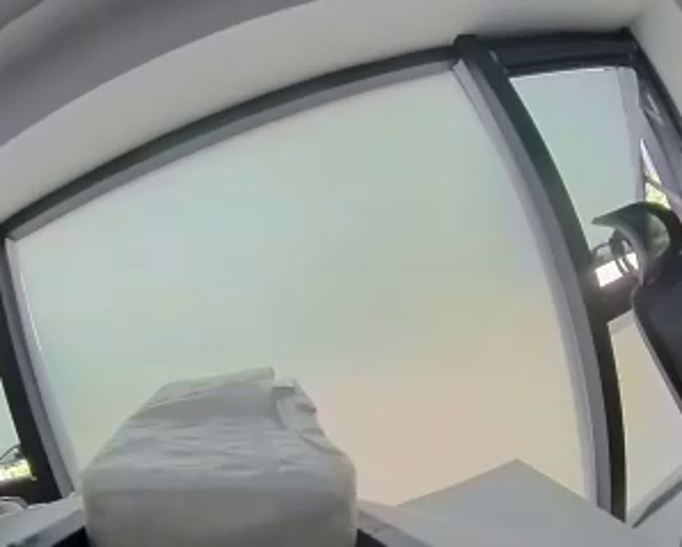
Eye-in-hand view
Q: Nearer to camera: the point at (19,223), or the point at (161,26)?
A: the point at (161,26)
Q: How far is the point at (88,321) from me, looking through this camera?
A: 34.0 inches
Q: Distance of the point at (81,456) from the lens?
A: 30.8 inches
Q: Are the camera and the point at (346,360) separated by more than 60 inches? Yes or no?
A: no
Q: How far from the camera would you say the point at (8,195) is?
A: 27.9 inches
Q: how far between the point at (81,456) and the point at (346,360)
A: 35.7 inches
